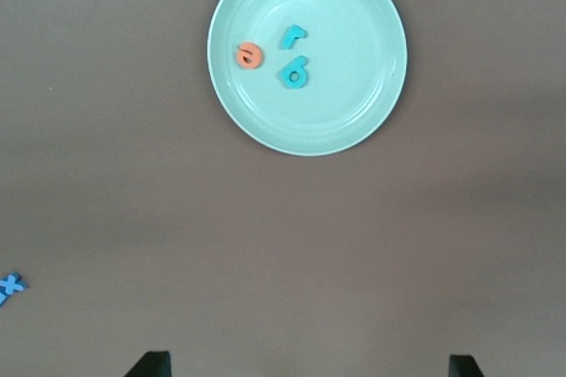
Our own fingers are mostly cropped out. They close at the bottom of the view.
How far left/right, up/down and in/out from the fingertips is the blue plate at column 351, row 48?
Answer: right 0.020 m, then up 0.171 m, then forward 0.344 m
